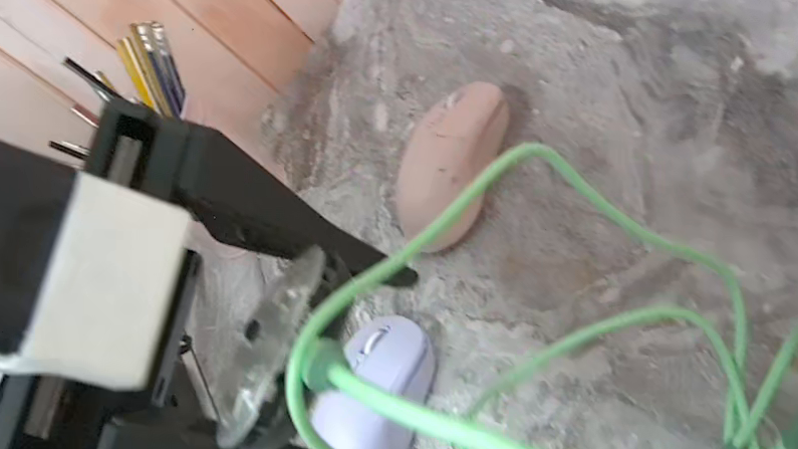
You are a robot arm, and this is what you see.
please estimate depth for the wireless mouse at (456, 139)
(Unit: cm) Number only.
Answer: 40.8
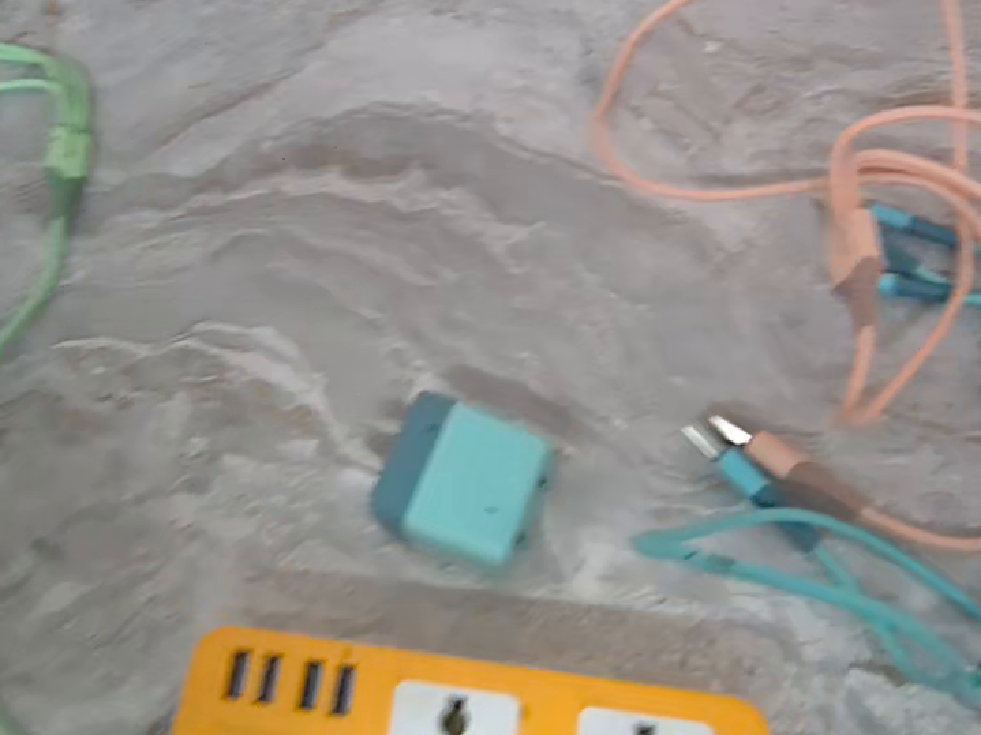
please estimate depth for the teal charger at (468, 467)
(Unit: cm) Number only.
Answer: 27.9
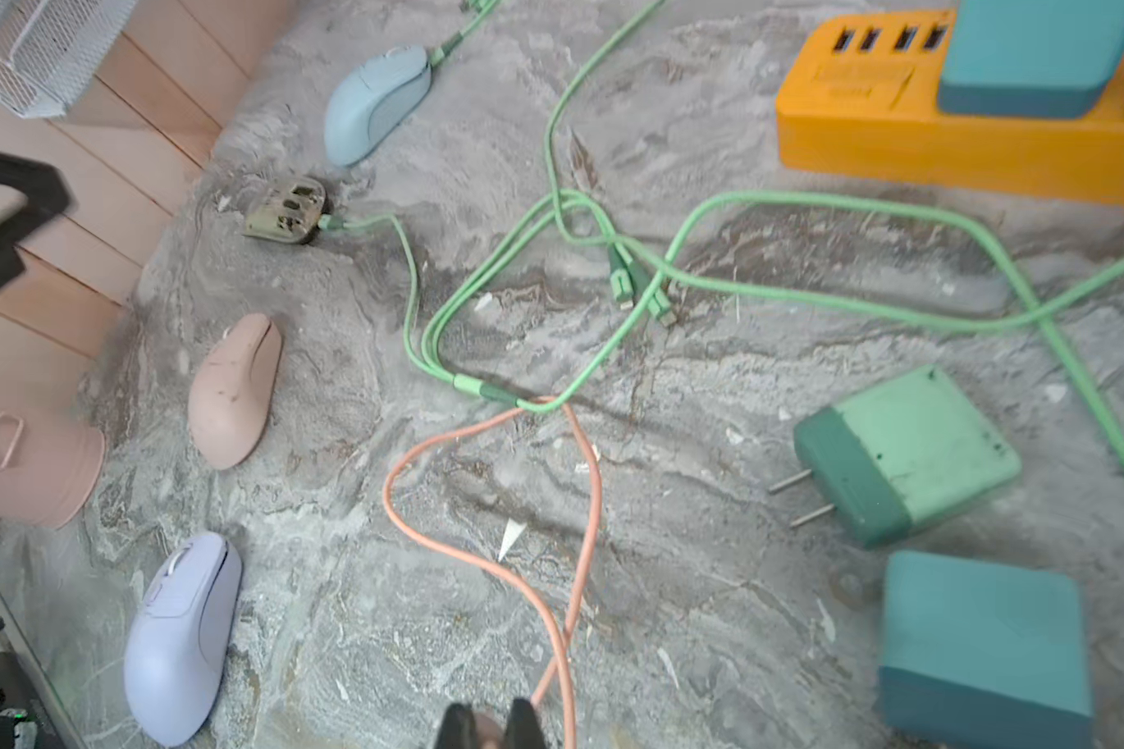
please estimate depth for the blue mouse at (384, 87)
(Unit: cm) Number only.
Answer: 42.3
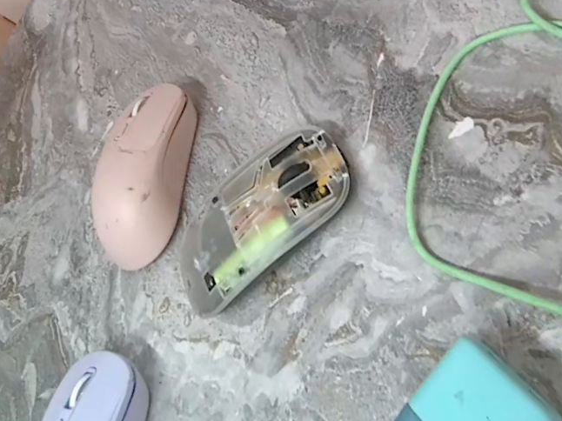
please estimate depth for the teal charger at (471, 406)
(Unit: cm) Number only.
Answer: 20.2
